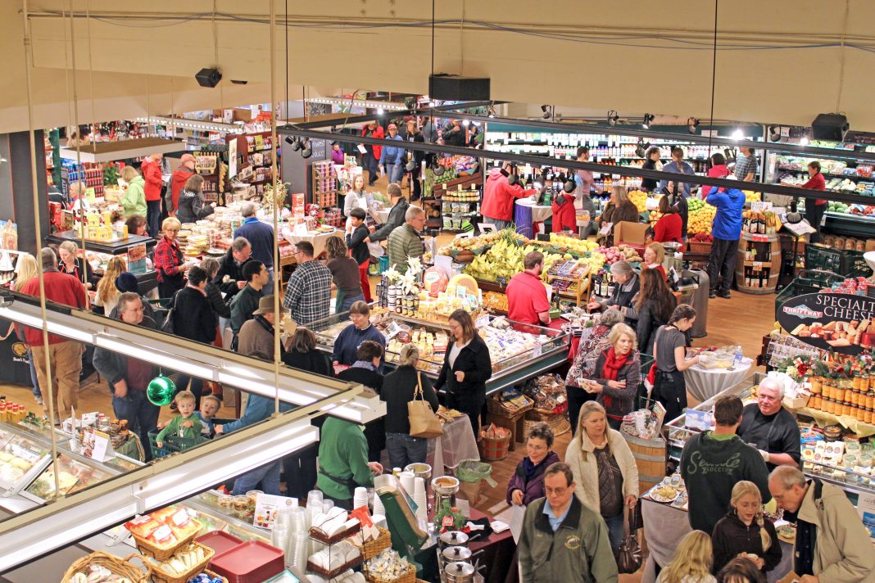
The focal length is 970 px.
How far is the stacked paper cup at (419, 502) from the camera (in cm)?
599.2
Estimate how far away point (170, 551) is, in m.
4.738
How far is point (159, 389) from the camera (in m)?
5.523
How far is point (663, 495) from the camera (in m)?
6.262
